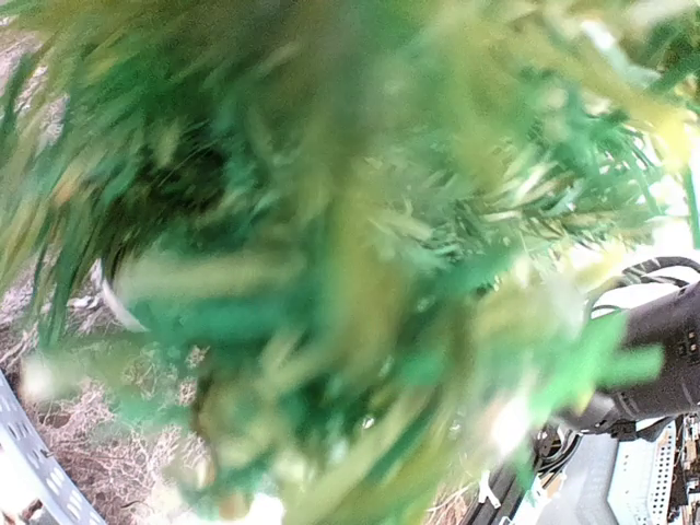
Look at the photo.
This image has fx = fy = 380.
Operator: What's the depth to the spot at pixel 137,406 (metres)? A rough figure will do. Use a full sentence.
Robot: The camera sees the spot at pixel 137,406 at a depth of 0.19 m.
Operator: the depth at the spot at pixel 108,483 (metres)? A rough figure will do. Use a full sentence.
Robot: From the lens, the spot at pixel 108,483 is about 0.16 m away.
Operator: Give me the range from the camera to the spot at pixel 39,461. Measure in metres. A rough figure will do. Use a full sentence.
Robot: The camera sees the spot at pixel 39,461 at a depth of 0.12 m.
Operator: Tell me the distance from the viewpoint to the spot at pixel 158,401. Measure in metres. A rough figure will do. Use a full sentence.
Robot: In camera coordinates, the spot at pixel 158,401 has a depth of 0.20 m.
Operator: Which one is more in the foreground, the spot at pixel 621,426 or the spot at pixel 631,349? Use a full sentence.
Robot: Between the spot at pixel 621,426 and the spot at pixel 631,349, the one closer to the camera is the spot at pixel 631,349.
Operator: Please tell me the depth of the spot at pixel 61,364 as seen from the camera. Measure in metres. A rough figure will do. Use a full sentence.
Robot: The distance from the camera to the spot at pixel 61,364 is 0.17 m.
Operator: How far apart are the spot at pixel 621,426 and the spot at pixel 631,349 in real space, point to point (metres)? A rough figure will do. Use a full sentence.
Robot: The distance of the spot at pixel 621,426 from the spot at pixel 631,349 is about 0.08 m.
